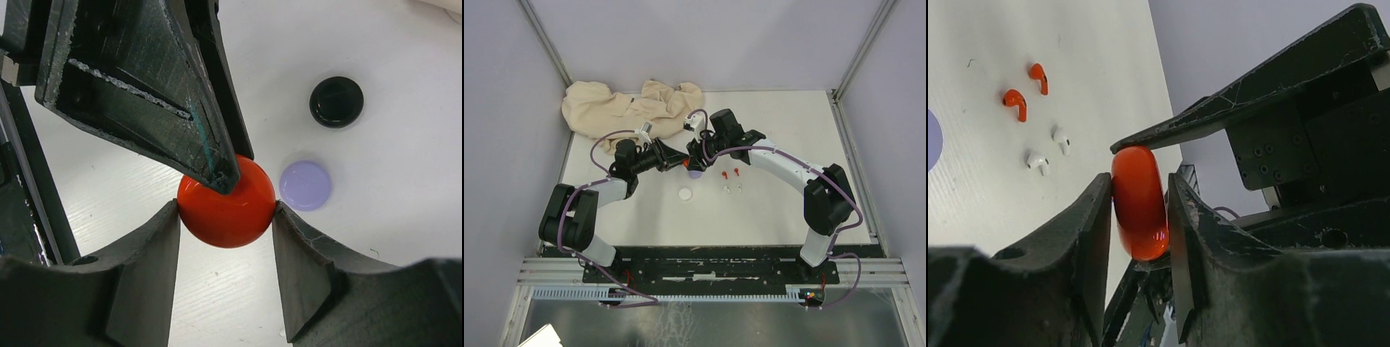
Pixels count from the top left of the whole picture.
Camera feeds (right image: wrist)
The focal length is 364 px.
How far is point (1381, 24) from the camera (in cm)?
14.0
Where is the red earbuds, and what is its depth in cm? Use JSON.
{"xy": [1015, 103], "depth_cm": 30.8}
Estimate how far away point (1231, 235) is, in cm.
8.2
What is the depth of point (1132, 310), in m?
0.482
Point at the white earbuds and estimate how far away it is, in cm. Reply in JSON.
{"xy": [1037, 159], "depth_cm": 32.6}
